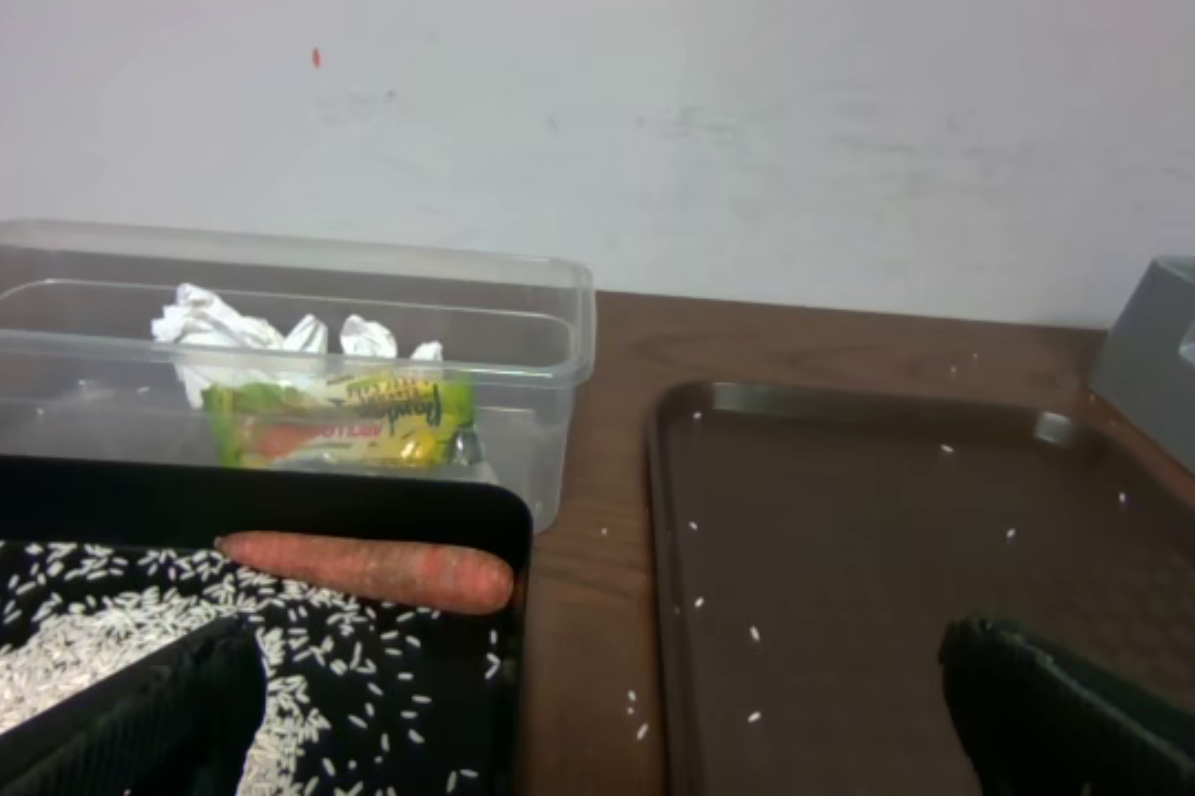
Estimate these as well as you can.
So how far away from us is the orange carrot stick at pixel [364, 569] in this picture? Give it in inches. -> The depth is 11.7in.
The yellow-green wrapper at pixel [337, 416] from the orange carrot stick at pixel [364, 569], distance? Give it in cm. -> Just about 7.2cm.
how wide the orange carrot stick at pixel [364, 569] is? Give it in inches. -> Looks like 0.9in.
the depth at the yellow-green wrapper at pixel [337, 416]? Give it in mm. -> Approximately 325mm.
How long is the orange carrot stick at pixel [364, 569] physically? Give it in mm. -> Maybe 134mm.
